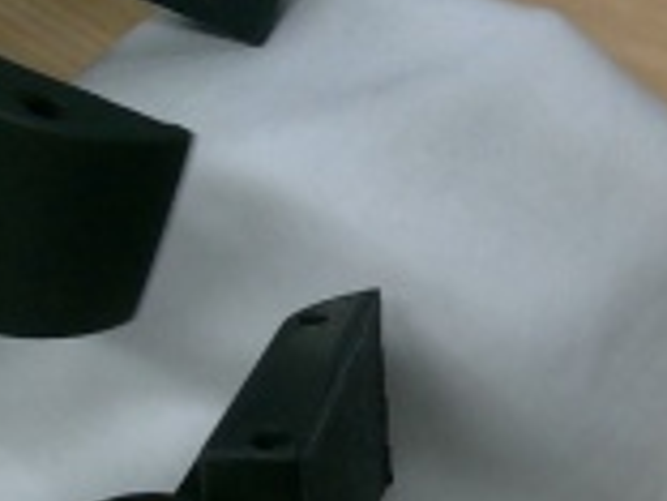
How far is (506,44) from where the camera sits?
0.354 ft

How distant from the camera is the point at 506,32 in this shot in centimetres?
11.1

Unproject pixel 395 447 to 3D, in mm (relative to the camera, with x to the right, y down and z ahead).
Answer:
(6, 19, 91)

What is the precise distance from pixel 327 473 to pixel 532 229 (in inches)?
1.42

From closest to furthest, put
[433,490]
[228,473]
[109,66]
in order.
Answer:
[228,473] < [433,490] < [109,66]

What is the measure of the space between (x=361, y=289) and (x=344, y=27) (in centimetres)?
5.8

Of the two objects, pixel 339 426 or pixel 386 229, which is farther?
pixel 386 229

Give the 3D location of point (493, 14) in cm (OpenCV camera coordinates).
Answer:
(2.0, -2.9, 11.7)

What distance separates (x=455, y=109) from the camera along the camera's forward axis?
102 mm

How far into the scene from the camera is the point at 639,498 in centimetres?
8.5

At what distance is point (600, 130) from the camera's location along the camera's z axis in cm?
9.8

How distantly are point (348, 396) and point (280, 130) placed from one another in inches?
1.61

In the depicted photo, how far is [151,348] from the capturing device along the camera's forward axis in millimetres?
100

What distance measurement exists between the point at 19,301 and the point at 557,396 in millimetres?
49

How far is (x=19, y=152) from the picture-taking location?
7.4 centimetres

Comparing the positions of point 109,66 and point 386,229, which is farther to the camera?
point 109,66

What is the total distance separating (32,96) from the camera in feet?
0.230

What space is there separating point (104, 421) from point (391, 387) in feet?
0.097

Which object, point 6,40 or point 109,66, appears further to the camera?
point 6,40

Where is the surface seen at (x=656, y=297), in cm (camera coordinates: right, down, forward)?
(3.3, 0.5, 9.0)

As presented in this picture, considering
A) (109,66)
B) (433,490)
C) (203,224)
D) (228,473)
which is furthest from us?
(109,66)

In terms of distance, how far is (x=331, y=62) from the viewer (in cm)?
12.8

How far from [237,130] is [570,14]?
3.42 inches
